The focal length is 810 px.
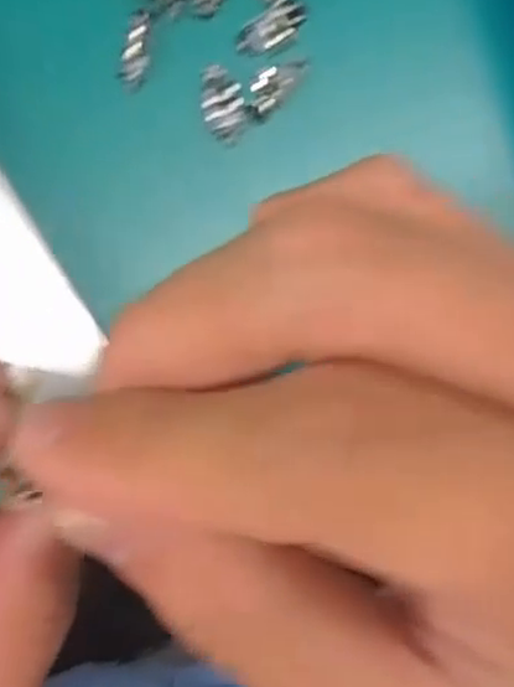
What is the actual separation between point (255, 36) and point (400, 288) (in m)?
0.210

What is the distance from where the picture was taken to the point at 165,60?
0.275m

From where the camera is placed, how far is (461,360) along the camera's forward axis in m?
0.091

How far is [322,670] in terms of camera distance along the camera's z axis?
0.110m

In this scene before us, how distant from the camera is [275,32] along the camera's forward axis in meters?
0.276

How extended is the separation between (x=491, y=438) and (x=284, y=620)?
4.2 centimetres

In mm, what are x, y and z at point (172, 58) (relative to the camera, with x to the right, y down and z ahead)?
(-28, -97, 276)

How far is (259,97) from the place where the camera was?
0.273 m

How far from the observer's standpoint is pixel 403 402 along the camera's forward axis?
0.281ft

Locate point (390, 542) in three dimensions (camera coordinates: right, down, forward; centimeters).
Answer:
(1.4, 2.0, 8.3)

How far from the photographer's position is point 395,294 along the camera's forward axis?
3.59 inches

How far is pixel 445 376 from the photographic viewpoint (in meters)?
0.091

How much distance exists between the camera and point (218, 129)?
10.85 inches

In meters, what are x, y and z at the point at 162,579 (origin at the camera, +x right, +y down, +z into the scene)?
(-0.012, 0.032, 0.111)

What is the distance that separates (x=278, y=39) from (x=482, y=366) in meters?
0.215
